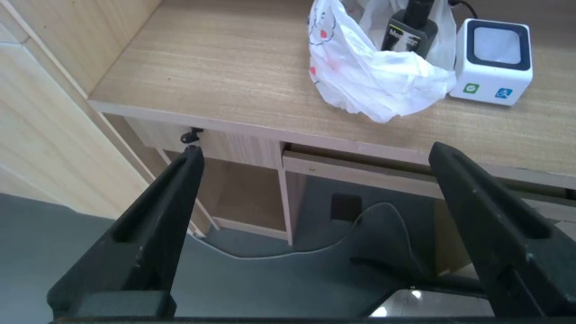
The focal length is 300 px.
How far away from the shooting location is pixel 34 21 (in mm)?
384

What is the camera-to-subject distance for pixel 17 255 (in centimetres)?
110.6

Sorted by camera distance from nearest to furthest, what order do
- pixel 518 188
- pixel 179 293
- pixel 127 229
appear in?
pixel 127 229, pixel 518 188, pixel 179 293

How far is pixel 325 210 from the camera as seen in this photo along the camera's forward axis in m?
1.135

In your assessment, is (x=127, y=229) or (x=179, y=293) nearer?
(x=127, y=229)

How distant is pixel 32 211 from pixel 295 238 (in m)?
1.084

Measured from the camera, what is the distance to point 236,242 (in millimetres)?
1082

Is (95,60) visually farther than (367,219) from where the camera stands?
No

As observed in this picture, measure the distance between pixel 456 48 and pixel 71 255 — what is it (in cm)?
136.5

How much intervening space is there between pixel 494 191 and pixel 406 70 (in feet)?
0.830

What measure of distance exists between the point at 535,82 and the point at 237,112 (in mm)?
491

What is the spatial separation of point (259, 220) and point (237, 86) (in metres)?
0.594

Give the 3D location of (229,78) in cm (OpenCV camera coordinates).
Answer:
(-9.6, -15.0, 49.4)

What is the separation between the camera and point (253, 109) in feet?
1.504

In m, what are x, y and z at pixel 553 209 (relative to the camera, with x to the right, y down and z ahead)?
(0.440, 0.068, 0.481)

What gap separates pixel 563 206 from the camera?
0.469m

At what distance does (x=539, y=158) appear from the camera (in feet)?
1.327

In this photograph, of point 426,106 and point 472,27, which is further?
point 472,27

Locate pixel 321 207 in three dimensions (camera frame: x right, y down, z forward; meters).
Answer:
(0.135, 0.154, 1.140)

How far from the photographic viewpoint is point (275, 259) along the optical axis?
1.045 meters

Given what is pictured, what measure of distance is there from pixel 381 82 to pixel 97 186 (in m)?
0.787

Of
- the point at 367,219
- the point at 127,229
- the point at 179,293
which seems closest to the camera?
the point at 127,229

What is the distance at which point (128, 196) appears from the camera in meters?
0.815
